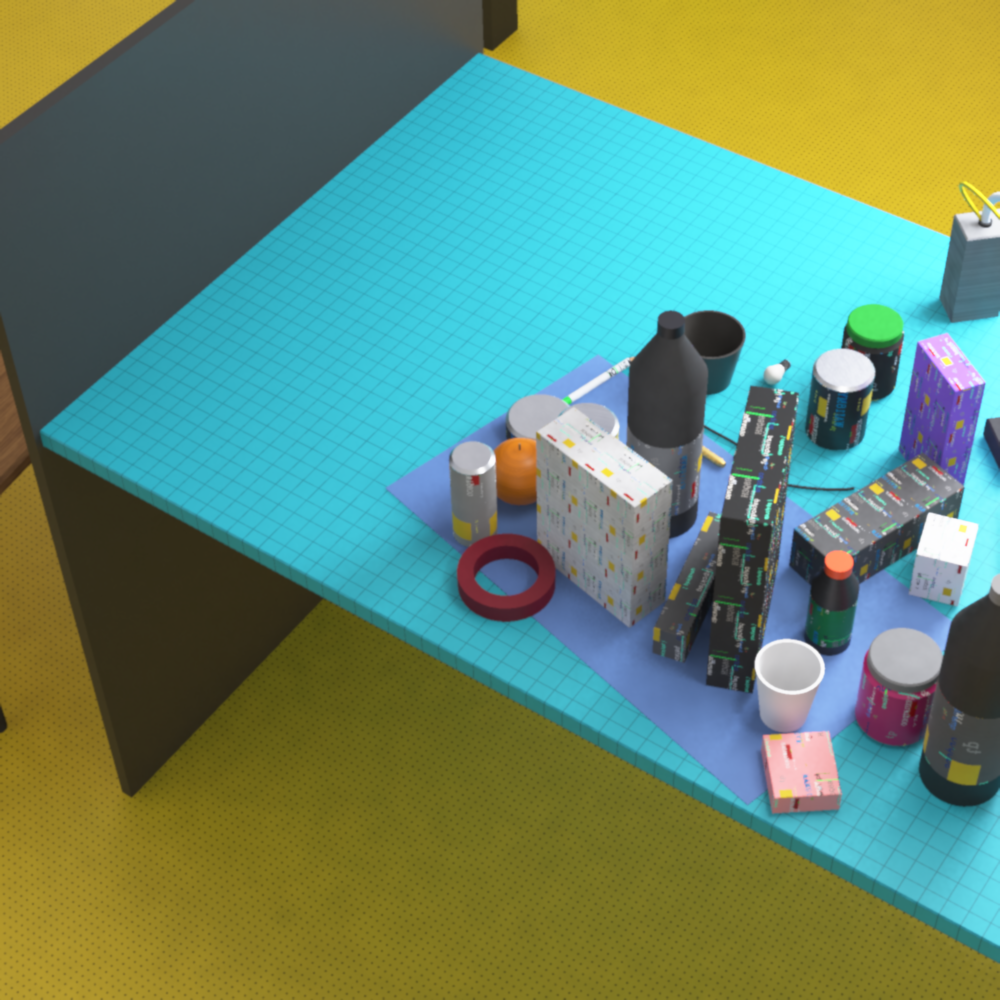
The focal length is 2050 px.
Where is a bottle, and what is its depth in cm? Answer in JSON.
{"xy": [832, 605], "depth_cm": 223.2}
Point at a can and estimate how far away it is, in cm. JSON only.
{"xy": [839, 399], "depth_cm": 244.2}
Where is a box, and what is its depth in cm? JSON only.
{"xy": [943, 559], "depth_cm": 229.4}
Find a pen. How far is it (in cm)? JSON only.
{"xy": [598, 381], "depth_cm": 258.9}
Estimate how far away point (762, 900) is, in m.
3.001
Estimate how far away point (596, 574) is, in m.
2.322
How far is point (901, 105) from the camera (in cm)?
428.4
